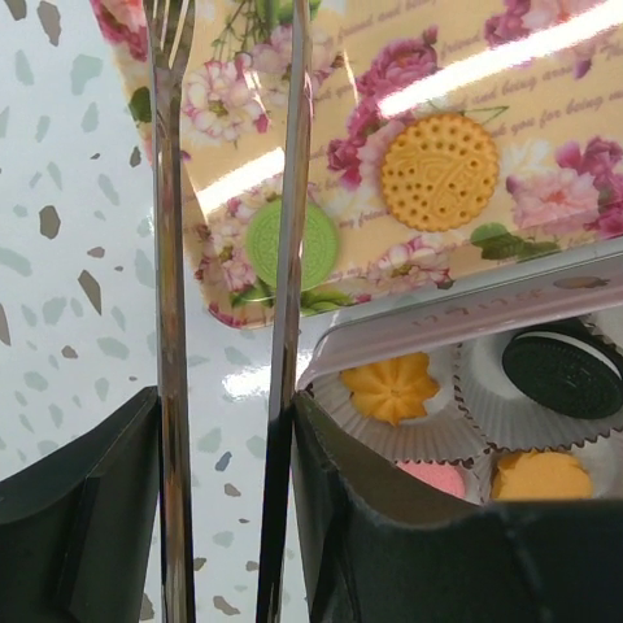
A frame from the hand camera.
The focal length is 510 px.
Is the floral tray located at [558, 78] left or right of the robot hand?
It's right for the floral tray.
If we only count the gripper's forward direction, how far is the orange cookie located at [440, 171] from the fingertips? (in cm)
Around 10 centimetres forward.
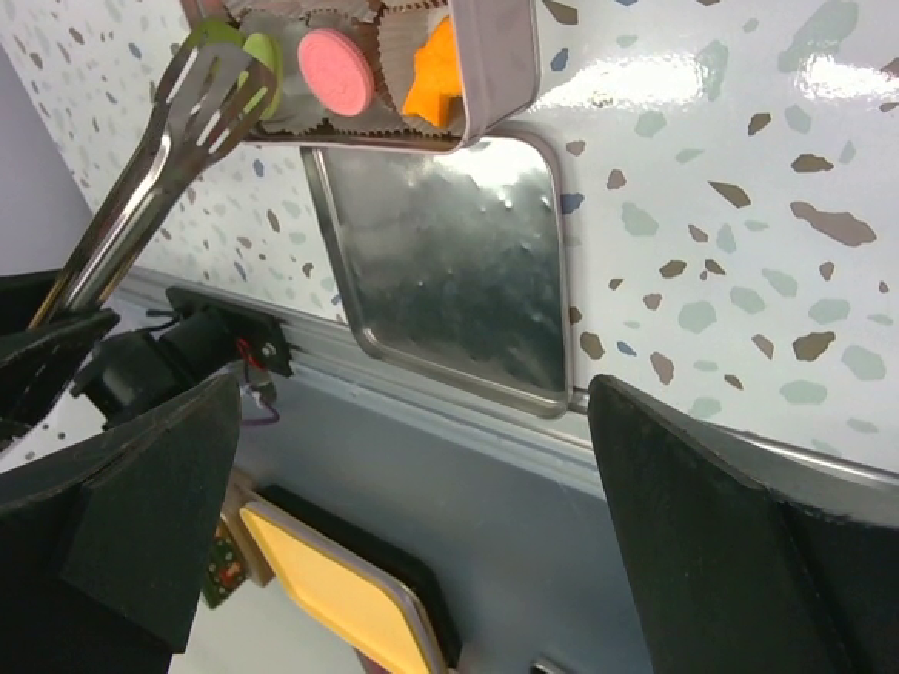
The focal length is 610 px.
Is the pink cookie located at [336, 70] left or right of the robot hand?
It's left for the pink cookie located at [336, 70].
If we only count the gripper's forward direction, how far is the pink cookie located at [336, 70] from the fingertips? (in cm)
Around 20 centimetres forward.
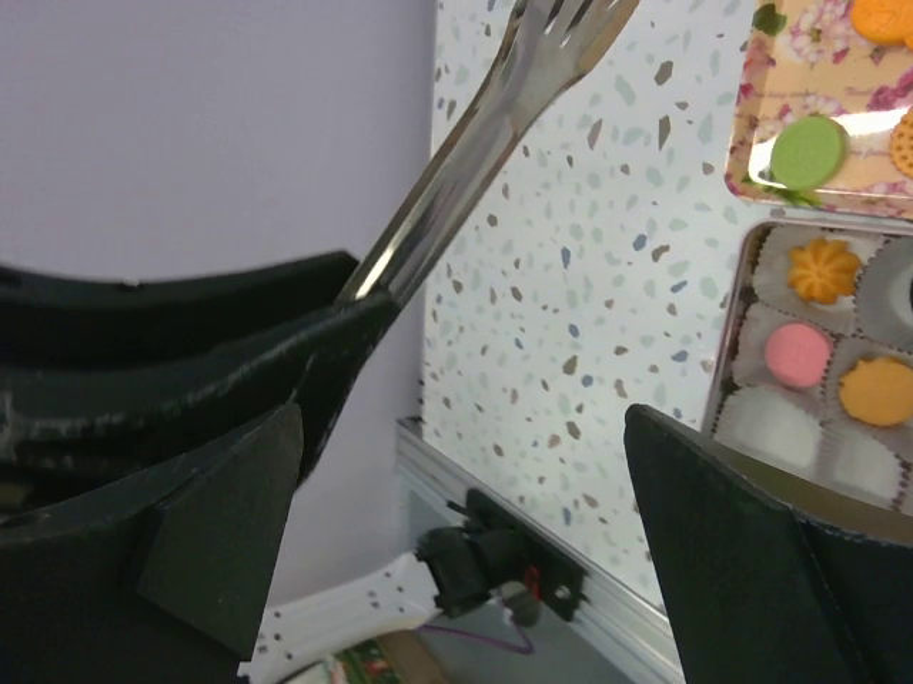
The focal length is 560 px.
Is the tray located at [809, 64] left or right of the robot hand?
It's right for the tray located at [809, 64].
If we only count the gripper's forward direction, how far is the tray located at [809, 64] from the fingertips? (in cm)
Around 29 centimetres forward.
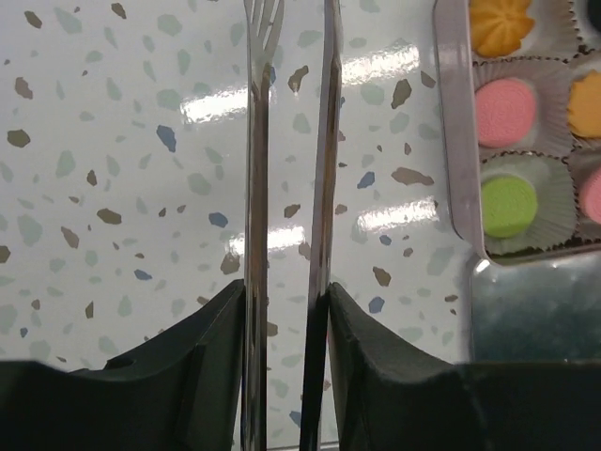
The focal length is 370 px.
Is the pink cookie located at [505, 102] left or right of the robot hand?
It's right for the pink cookie located at [505, 102].
If we only count the gripper's forward direction, how far is the pink cookie located at [505, 102] from the fingertips? (in cm)
Around 14 centimetres forward.
